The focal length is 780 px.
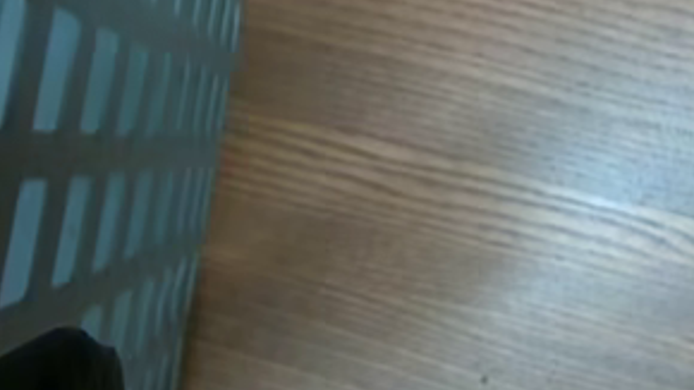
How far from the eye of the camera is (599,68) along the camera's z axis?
1.172 ft

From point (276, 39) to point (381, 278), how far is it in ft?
0.41

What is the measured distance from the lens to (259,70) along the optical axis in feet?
1.26

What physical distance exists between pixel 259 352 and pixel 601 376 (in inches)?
6.36

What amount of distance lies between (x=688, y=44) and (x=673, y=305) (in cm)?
12.5

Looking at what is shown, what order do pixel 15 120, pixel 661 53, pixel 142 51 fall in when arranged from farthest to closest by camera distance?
pixel 661 53
pixel 142 51
pixel 15 120

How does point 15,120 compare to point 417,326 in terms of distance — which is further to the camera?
point 417,326

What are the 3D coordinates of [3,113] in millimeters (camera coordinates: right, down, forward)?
(-59, -15, 147)

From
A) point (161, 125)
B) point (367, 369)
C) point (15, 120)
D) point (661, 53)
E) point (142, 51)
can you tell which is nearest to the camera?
point (15, 120)

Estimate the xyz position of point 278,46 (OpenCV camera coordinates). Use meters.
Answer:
(-0.032, -0.072, 0.381)

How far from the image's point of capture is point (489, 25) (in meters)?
0.36

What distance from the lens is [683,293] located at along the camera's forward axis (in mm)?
355

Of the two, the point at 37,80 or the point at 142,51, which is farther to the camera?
the point at 142,51

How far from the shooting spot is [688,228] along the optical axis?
0.35 metres

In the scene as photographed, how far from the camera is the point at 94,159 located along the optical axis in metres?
0.20

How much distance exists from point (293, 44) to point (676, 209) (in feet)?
0.66

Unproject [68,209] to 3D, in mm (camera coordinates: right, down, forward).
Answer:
(-61, 2, 187)

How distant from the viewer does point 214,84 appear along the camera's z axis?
1.103 ft

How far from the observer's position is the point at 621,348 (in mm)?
361

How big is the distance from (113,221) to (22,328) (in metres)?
0.06

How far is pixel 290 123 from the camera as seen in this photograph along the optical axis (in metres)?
0.38

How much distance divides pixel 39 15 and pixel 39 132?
0.077ft

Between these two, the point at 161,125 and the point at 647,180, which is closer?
the point at 161,125
